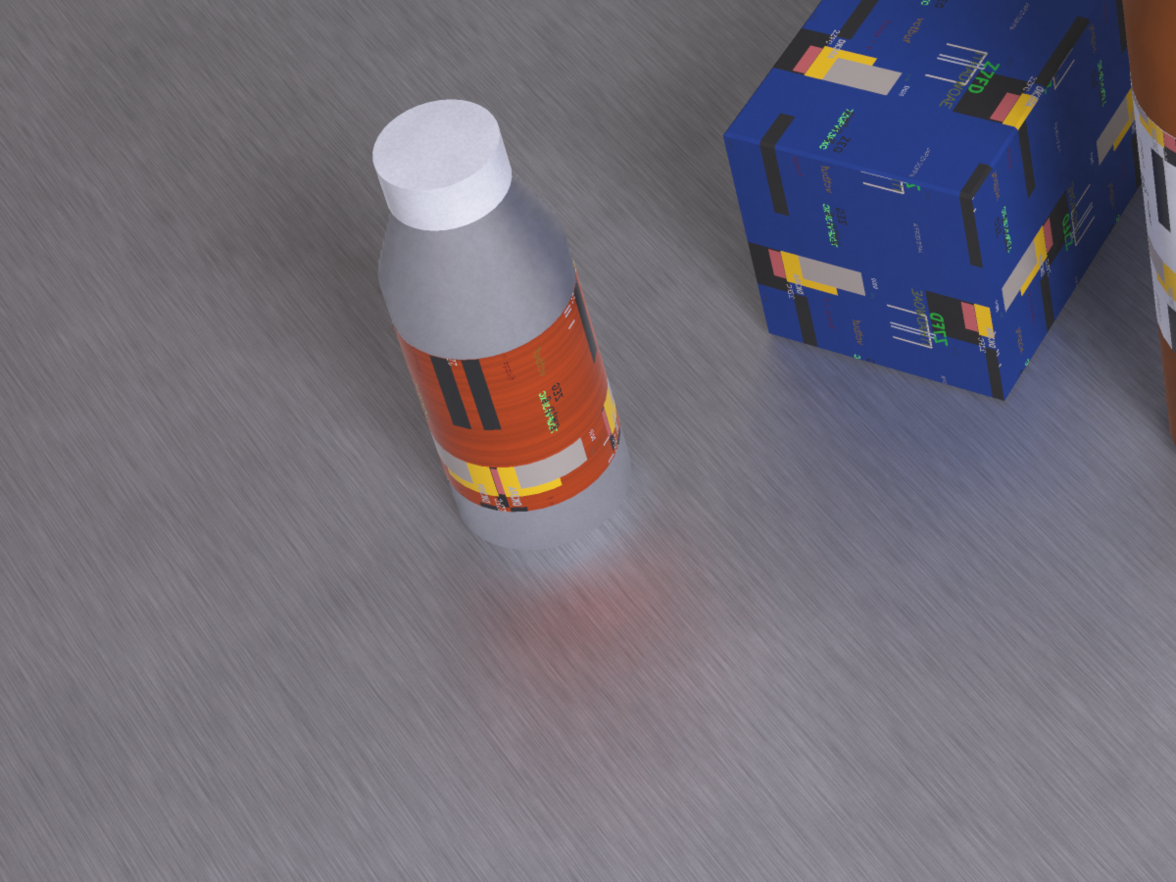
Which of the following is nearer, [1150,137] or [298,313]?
[1150,137]

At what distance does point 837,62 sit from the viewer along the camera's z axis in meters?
0.83

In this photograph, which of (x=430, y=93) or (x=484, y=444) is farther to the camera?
(x=430, y=93)

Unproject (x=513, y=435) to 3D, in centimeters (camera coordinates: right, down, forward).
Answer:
(-1.8, -0.1, 81.1)

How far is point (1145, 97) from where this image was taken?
0.73 metres

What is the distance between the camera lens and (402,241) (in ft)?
2.56

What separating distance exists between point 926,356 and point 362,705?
0.547ft

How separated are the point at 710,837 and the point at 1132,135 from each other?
226 millimetres

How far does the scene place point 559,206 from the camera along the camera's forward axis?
0.93 metres

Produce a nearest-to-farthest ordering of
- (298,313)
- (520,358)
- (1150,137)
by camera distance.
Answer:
(1150,137) → (520,358) → (298,313)

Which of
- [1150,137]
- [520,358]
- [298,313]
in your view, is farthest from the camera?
[298,313]

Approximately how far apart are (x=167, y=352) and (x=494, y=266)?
0.553 feet

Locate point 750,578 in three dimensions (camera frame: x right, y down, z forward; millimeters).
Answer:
(40, 34, 823)

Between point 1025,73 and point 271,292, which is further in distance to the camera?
point 271,292

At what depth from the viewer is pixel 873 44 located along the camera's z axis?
2.735ft

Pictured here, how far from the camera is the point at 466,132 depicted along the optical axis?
0.77 meters

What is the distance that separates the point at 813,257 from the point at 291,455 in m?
0.15

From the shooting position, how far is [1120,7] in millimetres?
839

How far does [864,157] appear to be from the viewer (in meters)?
0.81

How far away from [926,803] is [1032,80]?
0.586 feet

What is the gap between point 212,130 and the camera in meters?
0.97

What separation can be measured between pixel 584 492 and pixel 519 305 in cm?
6.9

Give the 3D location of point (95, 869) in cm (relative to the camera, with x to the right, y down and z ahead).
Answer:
(-11.8, 10.2, 80.3)
